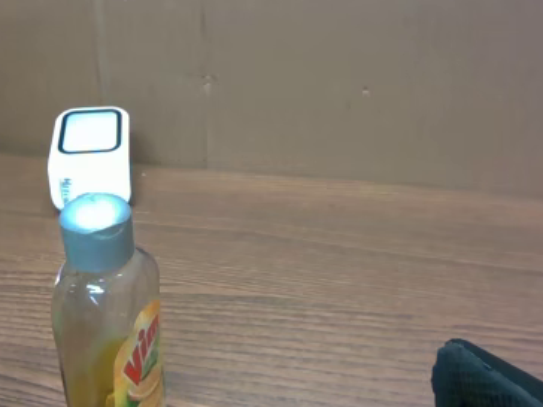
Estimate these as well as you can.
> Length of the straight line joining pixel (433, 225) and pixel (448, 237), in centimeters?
Estimated: 2.5 centimeters.
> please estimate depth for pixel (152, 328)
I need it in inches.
Looks like 8.9 inches.
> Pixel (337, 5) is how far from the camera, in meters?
Close to 0.544 meters.
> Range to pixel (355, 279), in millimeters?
Somewhere near 445 millimeters.
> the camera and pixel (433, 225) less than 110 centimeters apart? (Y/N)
Y.
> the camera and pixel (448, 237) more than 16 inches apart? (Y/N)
Y.
